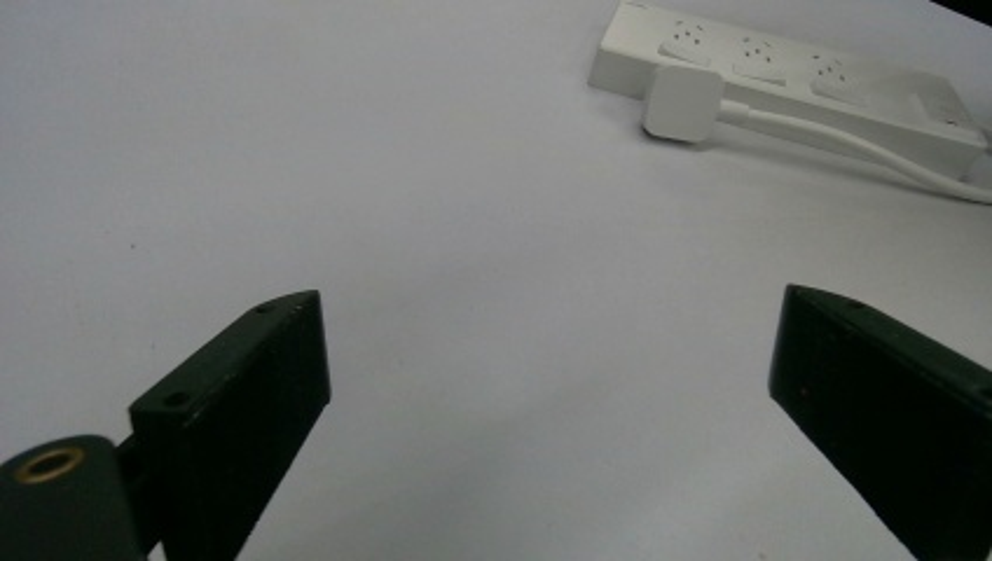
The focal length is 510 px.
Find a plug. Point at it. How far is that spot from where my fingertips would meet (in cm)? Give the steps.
Where the fingertips would meet: at (539, 314), depth ~ 11.4 cm
Plug: at (684, 106), depth ~ 26.6 cm
Forward = object depth - fingertip depth = 26.6 - 11.4 = 15.2 cm
Right of the fingertips ~ 8.9 cm
Down from the fingertips ~ -9.9 cm
Distance = sqrt(forward**2 + right**2 + down**2) = sqrt(15.2**2 + 8.9**2 + (-9.9)**2) = 20.2 cm
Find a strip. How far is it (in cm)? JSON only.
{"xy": [798, 87], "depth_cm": 28.5}
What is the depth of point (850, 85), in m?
0.29
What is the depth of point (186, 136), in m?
0.23
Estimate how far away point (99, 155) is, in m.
0.22
